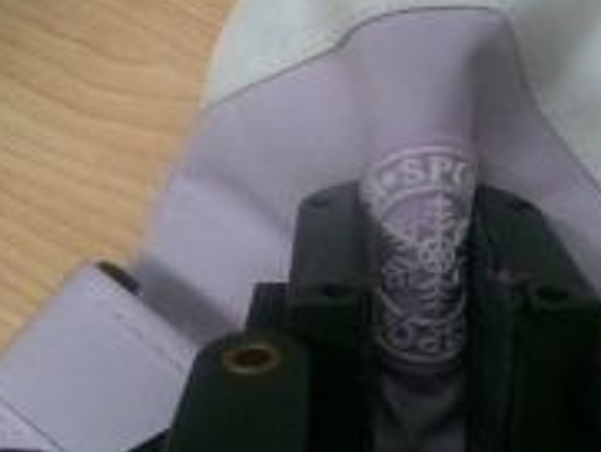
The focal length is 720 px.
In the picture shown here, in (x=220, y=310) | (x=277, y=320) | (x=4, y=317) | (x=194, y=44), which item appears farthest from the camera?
(x=194, y=44)

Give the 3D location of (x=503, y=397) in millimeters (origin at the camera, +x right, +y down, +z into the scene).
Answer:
(22, 18, 77)

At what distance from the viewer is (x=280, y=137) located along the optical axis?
99mm

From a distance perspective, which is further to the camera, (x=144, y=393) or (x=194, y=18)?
(x=194, y=18)

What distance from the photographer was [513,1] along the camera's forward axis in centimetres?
8.0

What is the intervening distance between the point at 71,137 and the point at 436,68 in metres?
0.144

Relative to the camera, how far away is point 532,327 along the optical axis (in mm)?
72

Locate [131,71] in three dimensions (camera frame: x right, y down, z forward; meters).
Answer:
(-0.048, -0.044, 0.207)

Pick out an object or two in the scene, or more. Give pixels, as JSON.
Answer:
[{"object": "top glove", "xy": [566, 31]}]

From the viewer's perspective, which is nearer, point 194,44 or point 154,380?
point 154,380

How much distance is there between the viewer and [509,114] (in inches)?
3.49

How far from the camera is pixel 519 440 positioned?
76mm

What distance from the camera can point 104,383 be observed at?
0.277 feet

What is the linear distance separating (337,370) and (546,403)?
0.022m

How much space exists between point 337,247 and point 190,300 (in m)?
0.032

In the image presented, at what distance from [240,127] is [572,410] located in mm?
58

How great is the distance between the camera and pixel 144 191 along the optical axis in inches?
7.46

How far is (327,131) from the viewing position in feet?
0.310
